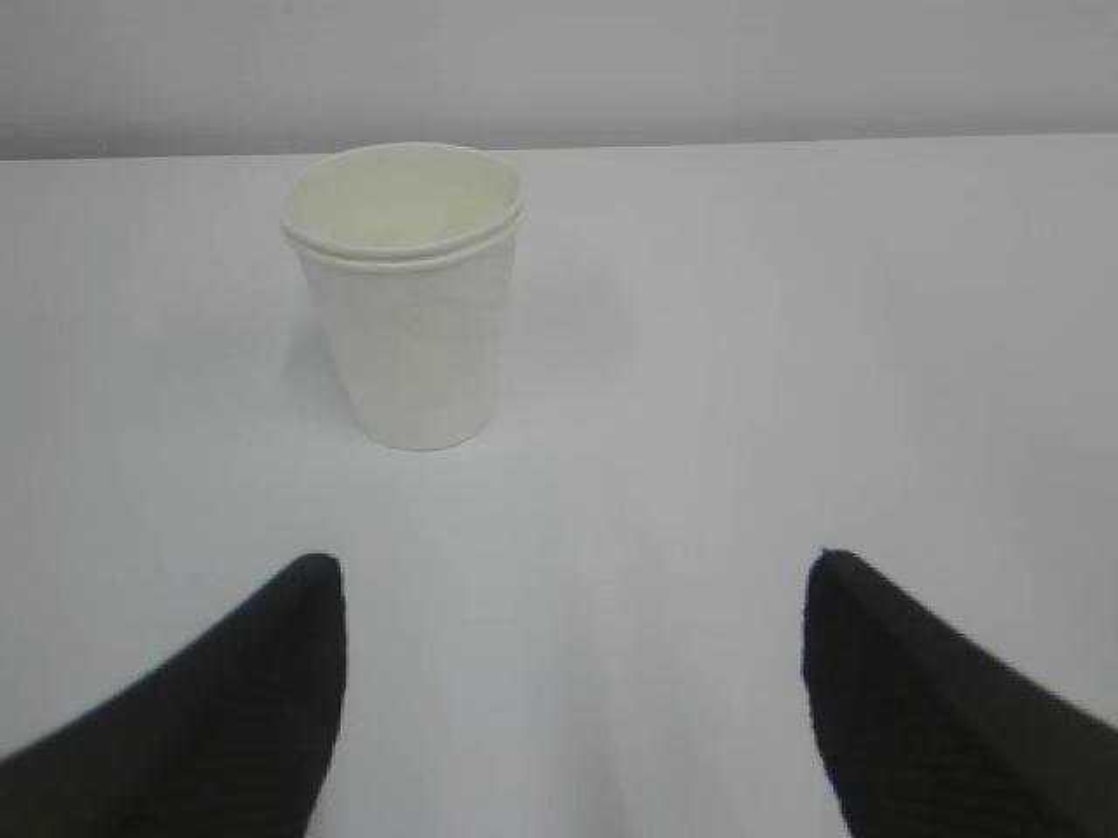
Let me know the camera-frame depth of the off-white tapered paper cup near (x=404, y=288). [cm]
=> ~24.7 centimeters
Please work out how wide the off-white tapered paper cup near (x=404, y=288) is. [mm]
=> ~60 millimeters
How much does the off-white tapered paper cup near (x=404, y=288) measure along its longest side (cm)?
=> ~10.0 centimeters
